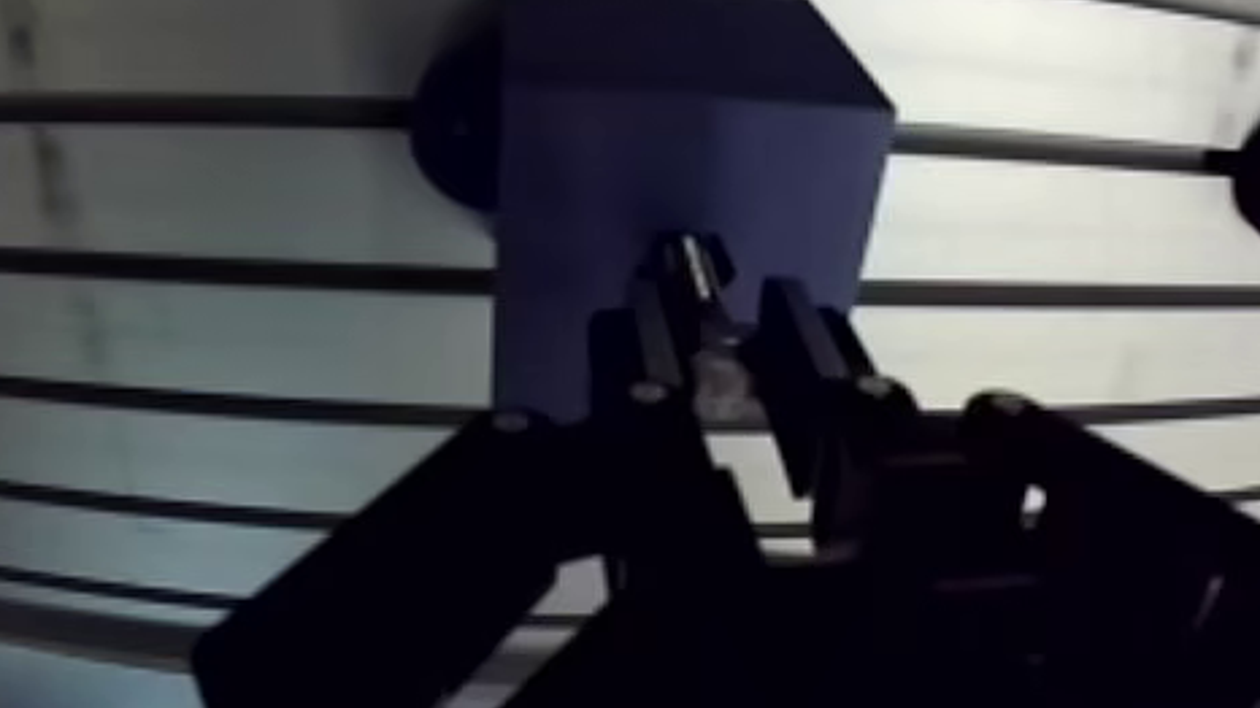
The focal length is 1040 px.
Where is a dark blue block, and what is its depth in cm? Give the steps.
Pixel: (693, 104)
Edge pixels: (501, 200), (874, 205)
Apparent span = sqrt((874 - 501)**2 + (205 - 200)**2) = 373 px
Real span ~ 7.2 cm
Depth = focal length * real span / apparent span = 1040 * 7.2 / 373 = 20.1 cm
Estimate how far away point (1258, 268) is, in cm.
29.0
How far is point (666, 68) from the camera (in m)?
0.196
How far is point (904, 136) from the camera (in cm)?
27.1
